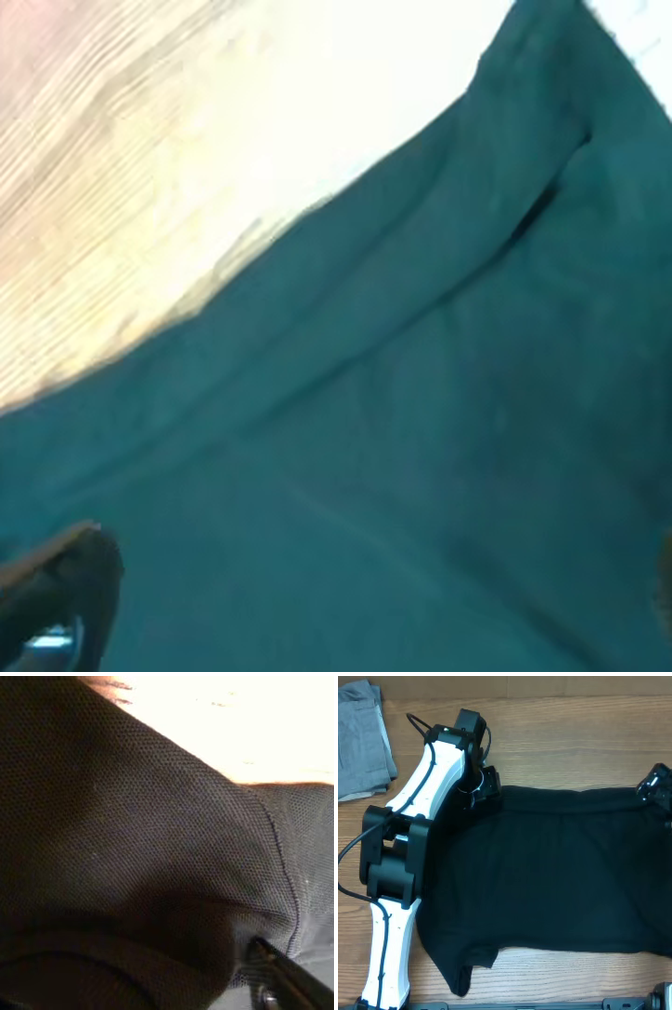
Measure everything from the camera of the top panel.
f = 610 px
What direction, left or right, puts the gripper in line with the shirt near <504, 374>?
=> Looks like right.
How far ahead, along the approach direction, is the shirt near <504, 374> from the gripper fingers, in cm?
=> Something like 13.5 centimetres.
